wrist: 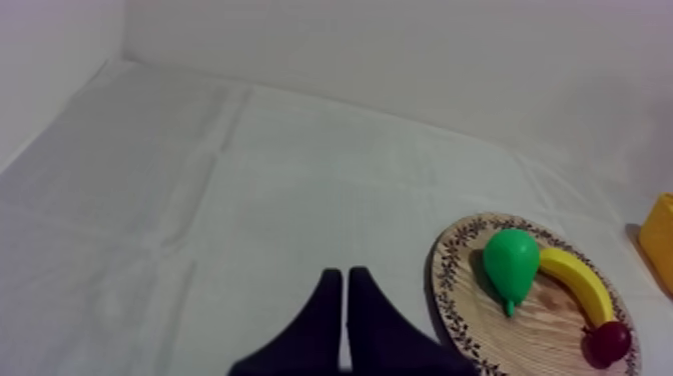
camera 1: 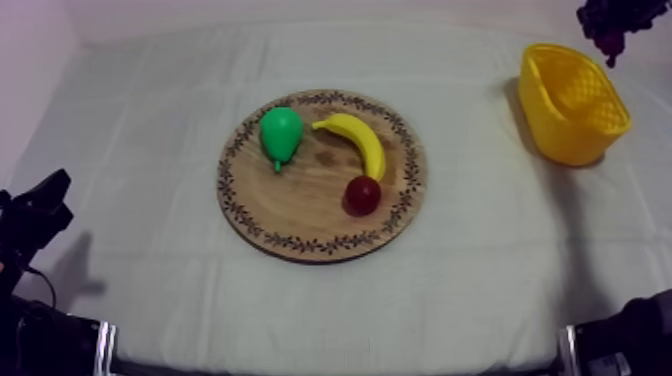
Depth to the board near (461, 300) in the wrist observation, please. 0.366 m
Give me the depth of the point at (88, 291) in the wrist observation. 0.269 m
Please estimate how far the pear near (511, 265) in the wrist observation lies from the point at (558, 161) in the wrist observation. 0.520 m
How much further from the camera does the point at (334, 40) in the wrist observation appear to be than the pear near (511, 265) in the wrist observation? 0.261 m
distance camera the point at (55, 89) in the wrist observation 0.429 m
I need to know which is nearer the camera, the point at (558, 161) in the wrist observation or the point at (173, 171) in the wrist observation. the point at (173, 171) in the wrist observation
